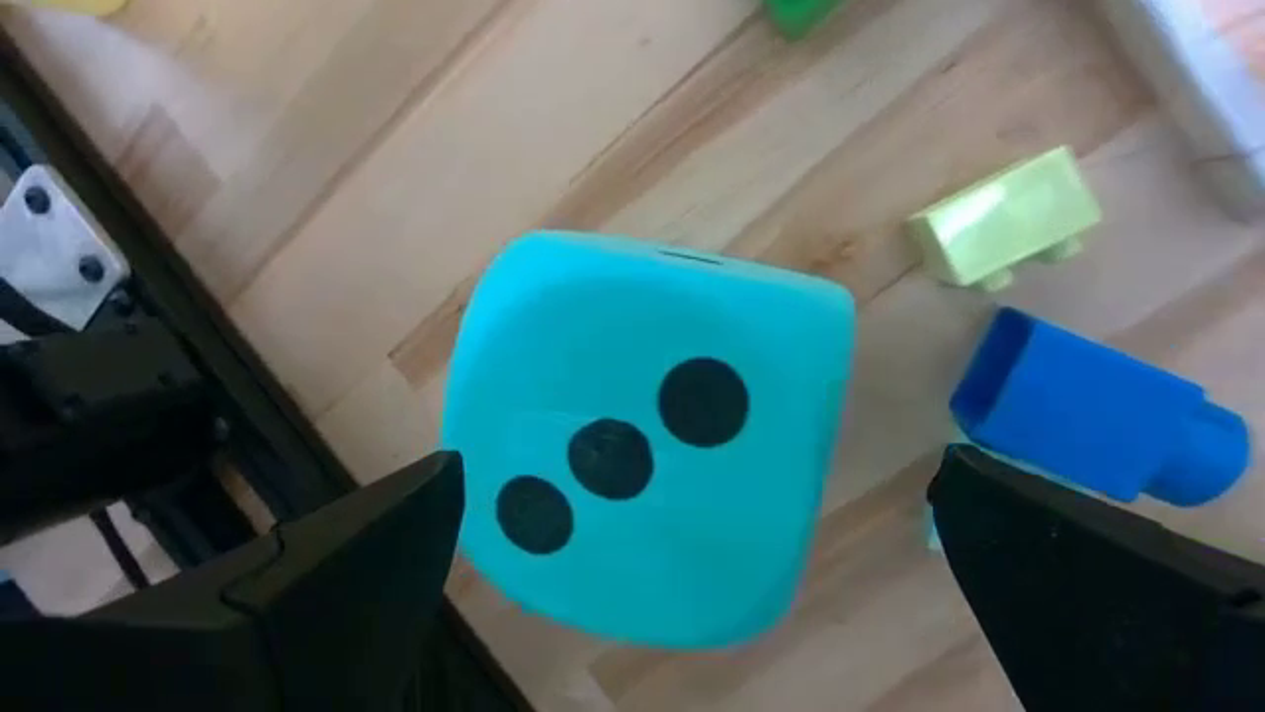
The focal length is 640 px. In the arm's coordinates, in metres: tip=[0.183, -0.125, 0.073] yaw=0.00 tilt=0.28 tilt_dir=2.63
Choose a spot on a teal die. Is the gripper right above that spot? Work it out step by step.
Teal die: at (643, 465)
Going straight down, the gripper lands at: (707, 450)
Gap right in the image ≈ -0.012 m
Gap up in the image ≈ -0.004 m
Image right, in the arm's axes = (cos(yaw), sin(yaw)) = (cos(0.00), sin(0.00)) = (1.000, 0.000)
Image up, in the arm's axes = (-sin(yaw), cos(yaw)) = (0.000, 1.000)
Move = gap right * image right + gap up * image up = -0.012 * (1.000, 0.000) + (-0.004) * (0.000, 1.000) = (-0.012, -0.004) m
Target = tip + move = (0.183, -0.125) + (-0.012, -0.004) = (0.171, -0.129) m
Length of the move = sqrt((-0.012)^2 + (-0.004)^2) = 0.013 m
Lined up (within 0.02 m)? 0.013 < 0.02, so yes
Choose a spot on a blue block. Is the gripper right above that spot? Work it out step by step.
Blue block: at (1097, 414)
Going straight down, the gripper lands at: (707, 450)
Gap right in the image ≈ 0.083 m
Gap up in the image ≈ -0.001 m
Image right, in the arm's axes = (cos(yaw), sin(yaw)) = (cos(0.00), sin(0.00)) = (1.000, 0.000)
Image up, in the arm's axes = (-sin(yaw), cos(yaw)) = (0.000, 1.000)
Move = gap right * image right + gap up * image up = 0.083 * (1.000, 0.000) + (-0.001) * (0.000, 1.000) = (0.083, -0.001) m
Target = tip + move = (0.183, -0.125) + (0.083, -0.001) = (0.266, -0.126) m
Length of the move = sqrt(0.083^2 + (-0.001)^2) = 0.083 m
Lined up (within 0.02 m)? 0.083 >= 0.02, so no
